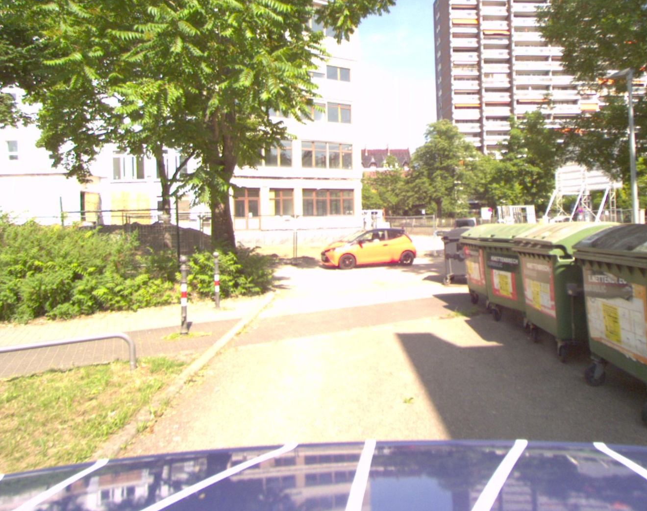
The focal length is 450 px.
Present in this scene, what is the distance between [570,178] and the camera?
99.1 feet

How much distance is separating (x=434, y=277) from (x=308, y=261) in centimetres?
761

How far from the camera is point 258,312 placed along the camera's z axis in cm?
879

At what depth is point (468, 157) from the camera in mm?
49541

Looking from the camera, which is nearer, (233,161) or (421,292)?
(233,161)

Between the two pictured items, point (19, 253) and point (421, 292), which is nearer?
point (19, 253)

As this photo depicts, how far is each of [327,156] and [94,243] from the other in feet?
104

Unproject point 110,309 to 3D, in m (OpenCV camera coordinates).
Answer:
(-3.69, 0.93, 8.50)

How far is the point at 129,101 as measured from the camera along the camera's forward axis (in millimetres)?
6800

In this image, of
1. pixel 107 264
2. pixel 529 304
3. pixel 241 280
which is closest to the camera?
pixel 529 304

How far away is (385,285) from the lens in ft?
39.8

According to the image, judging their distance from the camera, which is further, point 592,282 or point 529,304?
point 529,304

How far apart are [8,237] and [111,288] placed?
207 centimetres

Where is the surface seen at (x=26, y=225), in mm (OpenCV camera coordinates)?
(-5394, -592, 8894)

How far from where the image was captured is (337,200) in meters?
44.9

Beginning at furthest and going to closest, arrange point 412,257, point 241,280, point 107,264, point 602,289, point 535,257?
1. point 412,257
2. point 241,280
3. point 107,264
4. point 535,257
5. point 602,289

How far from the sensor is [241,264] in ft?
32.7

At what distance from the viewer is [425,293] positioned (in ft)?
34.7

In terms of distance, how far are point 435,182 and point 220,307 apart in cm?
4294

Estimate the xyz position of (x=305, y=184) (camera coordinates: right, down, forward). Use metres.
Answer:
(-1.26, -6.17, 38.40)

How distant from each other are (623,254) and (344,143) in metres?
37.7

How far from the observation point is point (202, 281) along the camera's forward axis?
9.42 metres

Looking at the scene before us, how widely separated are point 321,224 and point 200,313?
3070 centimetres
